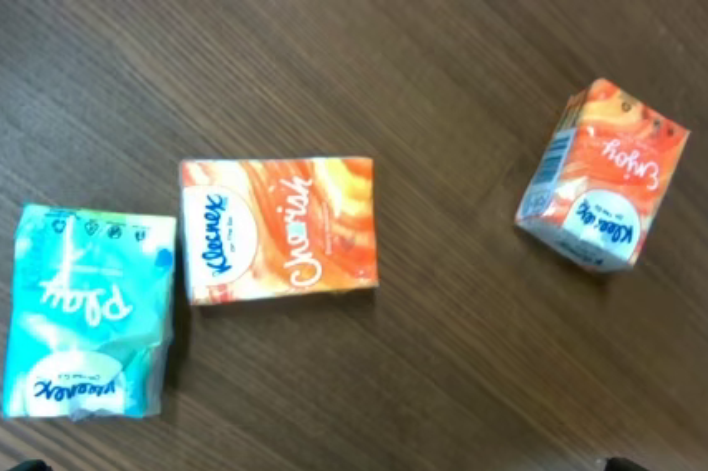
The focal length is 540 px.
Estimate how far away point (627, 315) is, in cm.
27.7
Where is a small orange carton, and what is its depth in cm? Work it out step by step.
Position in the image: (611, 158)
Opposite edges: (566, 256), (639, 102)
Size in the image = √((639 − 566)² + (256 − 102)²) = 170 px
Actual size ≈ 7.6 cm
Distance = focal length × actual size ÷ size in the image = 540 × 7.6 ÷ 170 = 24.1 cm
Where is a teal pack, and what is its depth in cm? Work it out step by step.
Position in the image: (93, 256)
Opposite edges: (82, 416), (99, 213)
Size in the image = √((99 − 82)² + (416 − 213)²) = 204 px
Actual size ≈ 6.7 cm
Distance = focal length × actual size ÷ size in the image = 540 × 6.7 ÷ 204 = 17.7 cm
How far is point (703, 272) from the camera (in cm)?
29.1
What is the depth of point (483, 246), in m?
0.254
